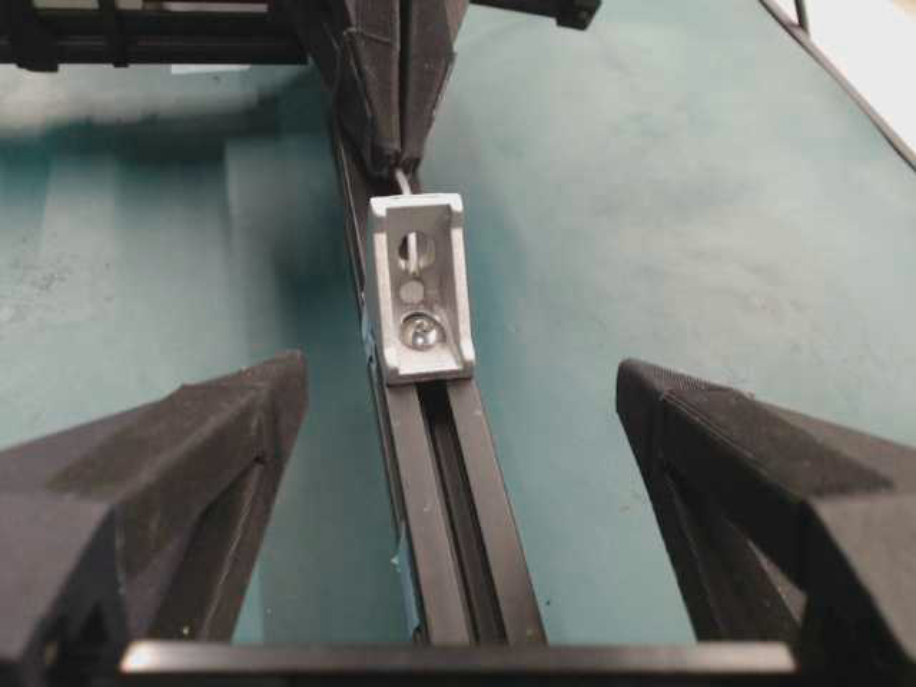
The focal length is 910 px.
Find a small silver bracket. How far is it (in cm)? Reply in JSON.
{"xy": [418, 278], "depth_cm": 19.6}
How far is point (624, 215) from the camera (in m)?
0.29
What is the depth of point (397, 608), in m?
0.19
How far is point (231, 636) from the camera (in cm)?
13.2
